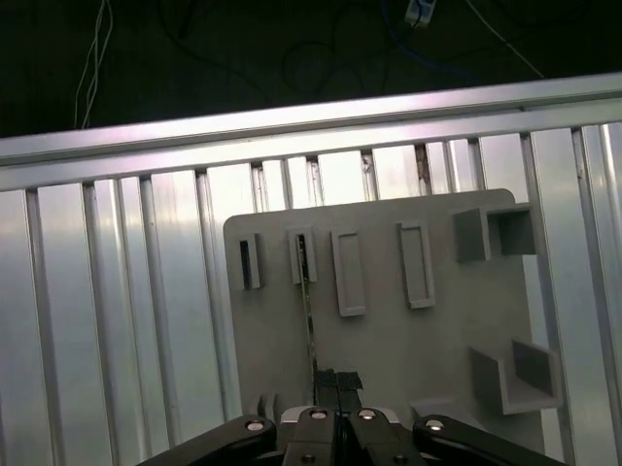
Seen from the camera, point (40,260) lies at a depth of 0.270 meters.
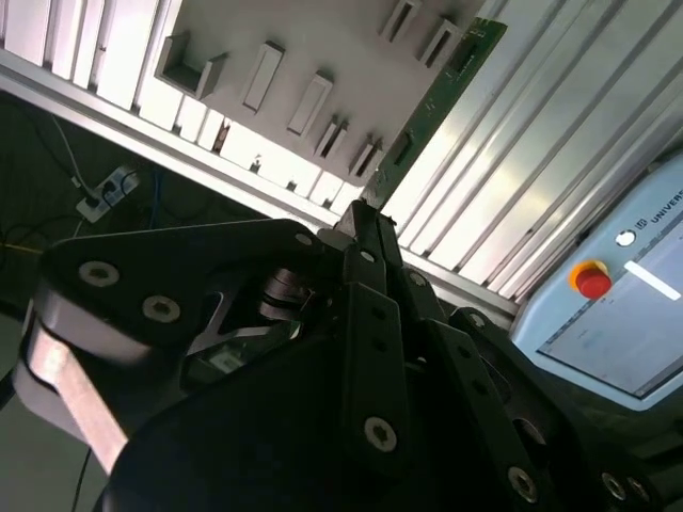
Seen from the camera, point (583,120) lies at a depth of 0.375 meters.
